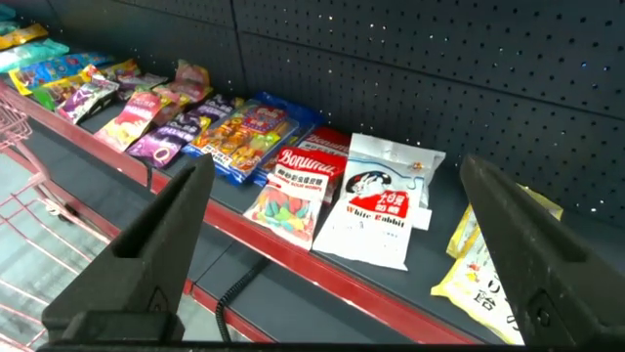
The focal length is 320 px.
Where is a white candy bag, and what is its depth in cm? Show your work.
Position in the image: (381, 206)
Edge pixels: (341, 192), (429, 213)
Size in pixels = sqrt((429 - 341)^2 + (213 - 192)^2) = 90 px
Actual size ≈ 14.0 cm
Distance from the camera = focal length * actual size / size in pixels = 320 * 14.0 / 90 = 49.8 cm
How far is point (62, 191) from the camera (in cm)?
110.6
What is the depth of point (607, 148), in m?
0.46
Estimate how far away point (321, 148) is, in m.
0.63
